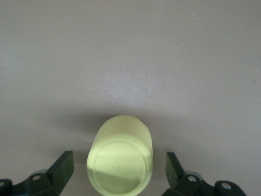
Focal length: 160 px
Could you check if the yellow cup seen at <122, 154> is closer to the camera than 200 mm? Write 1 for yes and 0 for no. 1
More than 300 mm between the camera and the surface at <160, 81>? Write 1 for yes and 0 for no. 0
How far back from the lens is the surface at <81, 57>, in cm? 21.4 cm.
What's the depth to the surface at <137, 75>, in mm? 214 mm.
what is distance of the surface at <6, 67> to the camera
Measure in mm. 213 mm.
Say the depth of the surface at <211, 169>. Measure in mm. 210 mm.
